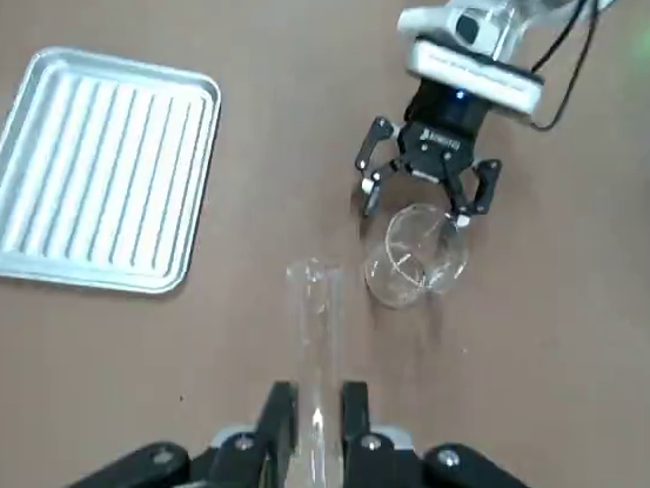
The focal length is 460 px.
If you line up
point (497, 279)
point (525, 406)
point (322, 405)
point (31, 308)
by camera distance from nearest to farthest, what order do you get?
point (322, 405), point (31, 308), point (525, 406), point (497, 279)

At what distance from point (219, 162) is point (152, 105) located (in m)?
0.098

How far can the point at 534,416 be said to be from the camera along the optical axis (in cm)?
46.4

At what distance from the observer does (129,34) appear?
547mm

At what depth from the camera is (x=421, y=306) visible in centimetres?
48.7

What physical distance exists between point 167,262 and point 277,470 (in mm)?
367

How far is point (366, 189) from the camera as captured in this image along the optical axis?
1.623ft

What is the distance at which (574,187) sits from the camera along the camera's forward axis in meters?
0.578

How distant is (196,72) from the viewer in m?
0.544

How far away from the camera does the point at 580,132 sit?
613mm

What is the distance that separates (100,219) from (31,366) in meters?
0.147

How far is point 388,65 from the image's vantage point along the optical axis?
59.6 centimetres

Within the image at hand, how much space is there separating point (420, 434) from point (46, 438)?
33.6 cm

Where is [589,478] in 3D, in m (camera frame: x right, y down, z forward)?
(0.275, 0.243, 0.451)

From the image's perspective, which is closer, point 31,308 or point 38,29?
point 31,308

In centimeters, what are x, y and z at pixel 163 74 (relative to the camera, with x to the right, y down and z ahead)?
(-18.1, -19.1, 52.7)

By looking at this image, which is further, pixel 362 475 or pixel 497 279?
pixel 497 279

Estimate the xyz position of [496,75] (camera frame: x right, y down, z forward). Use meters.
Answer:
(0.149, -0.146, 0.393)

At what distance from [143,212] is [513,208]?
0.422 meters

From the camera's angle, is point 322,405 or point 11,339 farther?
point 11,339

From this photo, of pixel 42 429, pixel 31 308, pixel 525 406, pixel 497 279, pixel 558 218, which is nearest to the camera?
pixel 42 429

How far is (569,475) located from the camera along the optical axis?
44.8 centimetres

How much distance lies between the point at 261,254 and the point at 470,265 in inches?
9.27
